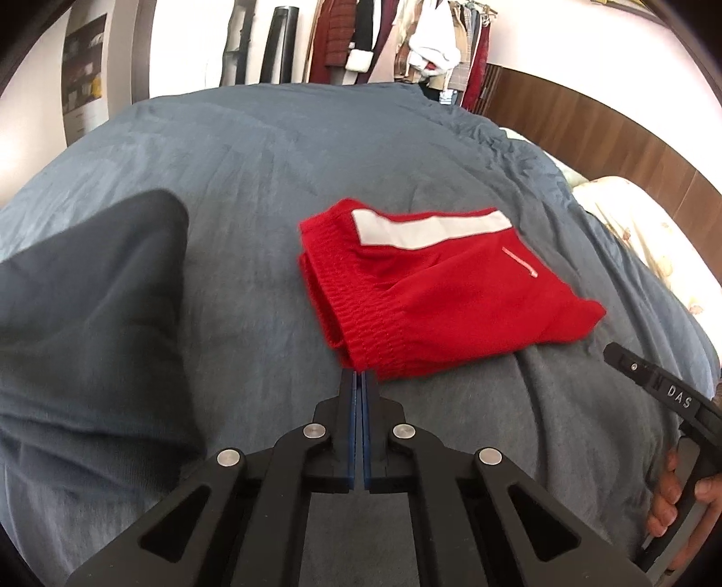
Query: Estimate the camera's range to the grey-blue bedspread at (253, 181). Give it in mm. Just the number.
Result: 281
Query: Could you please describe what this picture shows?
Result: A black gripper points toward a red garment with a white stripe on a bed with a grey-blue cover, with a dark grey cloth item on the left, a hand holding a device on the right, and clothes hanging in the background.
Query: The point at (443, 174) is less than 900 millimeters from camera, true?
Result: Yep
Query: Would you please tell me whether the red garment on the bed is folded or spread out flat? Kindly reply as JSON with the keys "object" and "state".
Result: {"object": "red garment", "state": "folded"}
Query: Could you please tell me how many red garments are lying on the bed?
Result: There is one red garment lying on the bed.
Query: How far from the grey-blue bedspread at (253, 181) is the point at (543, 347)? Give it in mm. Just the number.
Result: 341
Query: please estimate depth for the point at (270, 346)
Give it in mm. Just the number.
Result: 159
